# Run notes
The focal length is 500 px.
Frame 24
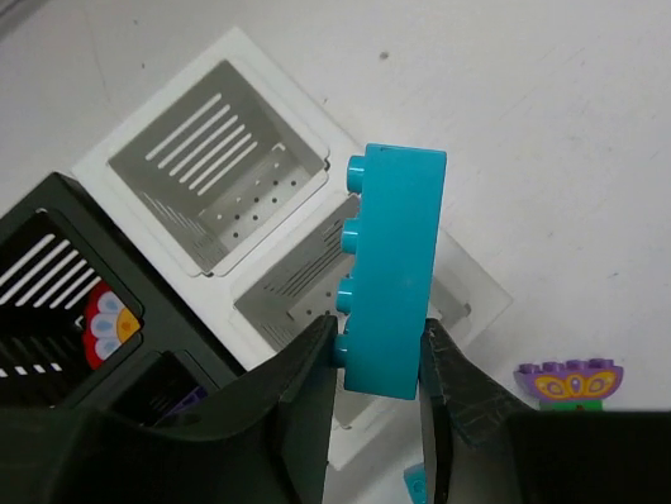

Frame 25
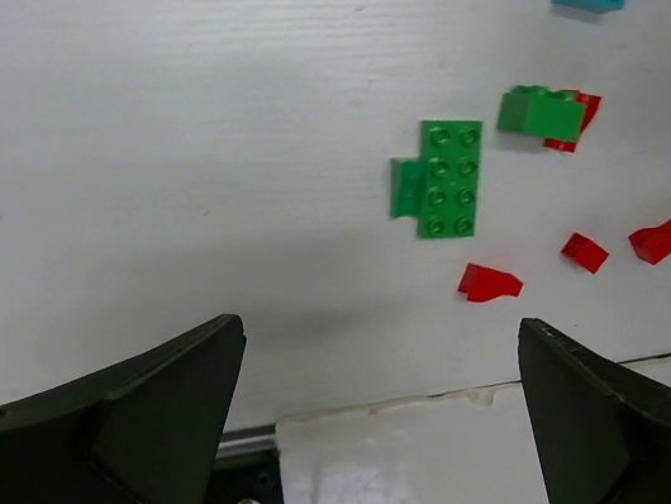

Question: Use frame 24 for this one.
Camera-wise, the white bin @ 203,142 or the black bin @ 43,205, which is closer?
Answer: the black bin

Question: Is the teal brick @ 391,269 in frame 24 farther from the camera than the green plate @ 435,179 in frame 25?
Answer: nope

